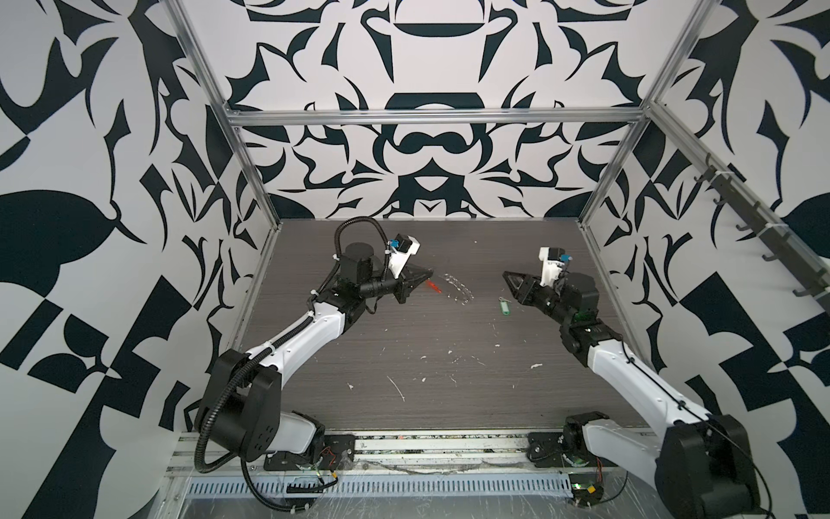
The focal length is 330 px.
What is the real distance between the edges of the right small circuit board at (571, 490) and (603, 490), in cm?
7.0
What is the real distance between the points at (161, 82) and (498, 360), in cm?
106.3
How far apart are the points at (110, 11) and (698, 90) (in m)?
1.271
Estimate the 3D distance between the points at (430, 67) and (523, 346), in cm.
80.8
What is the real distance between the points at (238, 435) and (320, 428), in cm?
28.3
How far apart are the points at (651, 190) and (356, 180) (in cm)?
91.6
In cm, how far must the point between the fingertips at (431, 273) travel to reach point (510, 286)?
19.3
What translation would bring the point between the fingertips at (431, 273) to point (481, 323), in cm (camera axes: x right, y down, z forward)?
15.7, 16.0, 18.5
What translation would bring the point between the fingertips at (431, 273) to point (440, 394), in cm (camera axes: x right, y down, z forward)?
2.6, 31.6, 5.4
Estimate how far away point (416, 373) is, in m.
0.875
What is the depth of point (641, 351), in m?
0.964
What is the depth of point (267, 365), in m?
0.450
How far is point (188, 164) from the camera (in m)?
0.817
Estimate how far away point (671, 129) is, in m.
0.836
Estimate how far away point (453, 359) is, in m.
0.898
